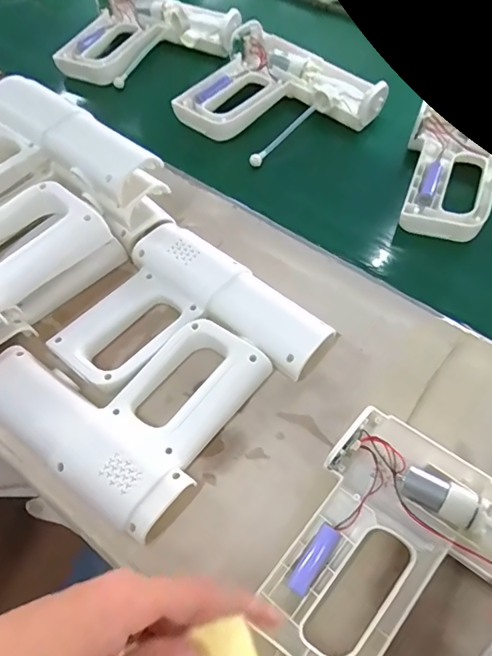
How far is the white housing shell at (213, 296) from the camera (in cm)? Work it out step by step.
Opposite edges: (132, 248), (304, 369)
Physical size ~ 19.1 cm
Apparent size = sqrt((304 - 132)**2 + (369 - 248)**2) = 210 px
Focal length ~ 470 px
Depth = focal length * physical size / apparent size = 470 * 19.1 / 210 = 42.7 cm
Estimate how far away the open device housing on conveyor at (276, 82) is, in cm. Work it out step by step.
Opposite edges: (231, 38), (382, 110)
Physical size ~ 21.0 cm
Apparent size = sqrt((382 - 231)**2 + (110 - 38)**2) = 167 px
Depth = focal length * physical size / apparent size = 470 * 21.0 / 167 = 59.1 cm
